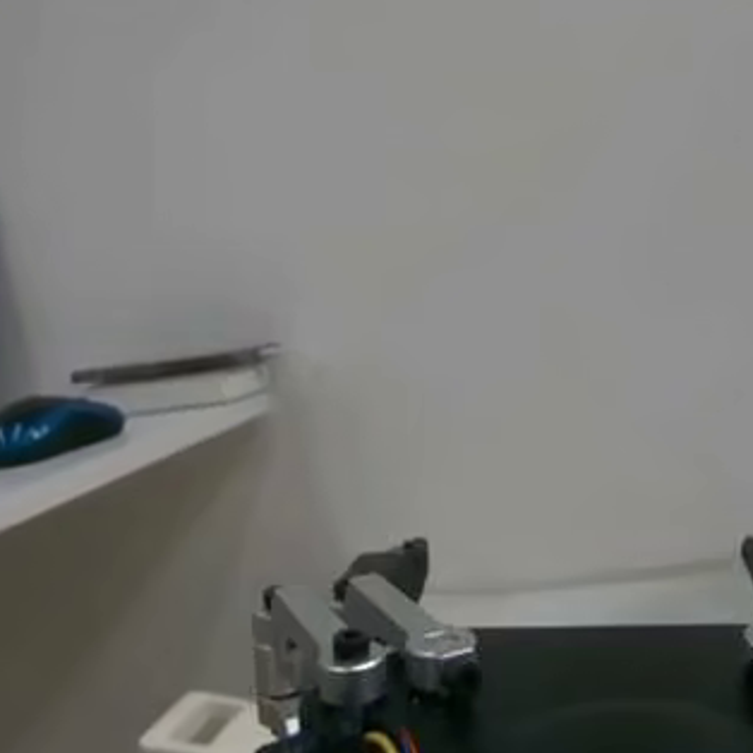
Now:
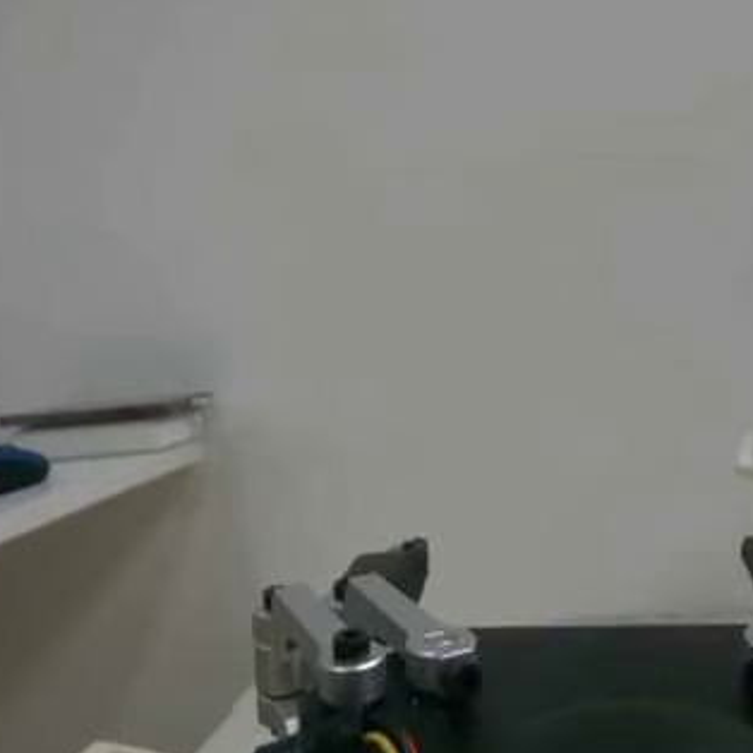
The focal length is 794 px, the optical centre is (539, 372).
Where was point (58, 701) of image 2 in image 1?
[144, 651]
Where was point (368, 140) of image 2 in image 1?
[424, 72]
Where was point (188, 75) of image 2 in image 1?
[236, 13]
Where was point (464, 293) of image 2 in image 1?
[530, 230]
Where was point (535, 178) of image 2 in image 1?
[602, 104]
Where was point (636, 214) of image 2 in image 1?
[711, 137]
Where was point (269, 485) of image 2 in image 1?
[339, 435]
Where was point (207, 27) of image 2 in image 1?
out of view
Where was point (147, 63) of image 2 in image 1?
[194, 3]
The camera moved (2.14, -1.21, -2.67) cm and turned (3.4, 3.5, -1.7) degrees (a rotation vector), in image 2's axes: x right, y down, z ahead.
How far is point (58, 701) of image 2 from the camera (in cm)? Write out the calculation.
Match in image 1: (144, 651)
Lens distortion: small
With the camera's turn undone = (144, 651) rotated by (-3.4, -3.5, 1.7) degrees = (62, 702)
Parallax in x = 62 - 58 = 4 px, too small to triangulate
Estimated depth ≈ 78.3 cm
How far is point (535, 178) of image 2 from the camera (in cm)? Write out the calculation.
Match in image 1: (602, 104)
Lens distortion: small
With the camera's turn undone = (602, 104) rotated by (-3.4, -3.5, 1.7) degrees = (560, 158)
Parallax in x = 560 - 535 = 25 px
Pixels from centre = 560 - 539 = 21 px
Depth = (focal length * move right - pixels from centre * move ahead) / parallax = (794 * 2.14 - 21 * (-2.67)) / 25 = (1699.16 - (-56.07)) / 25 = 1755.23 / 25 = 70.2 cm
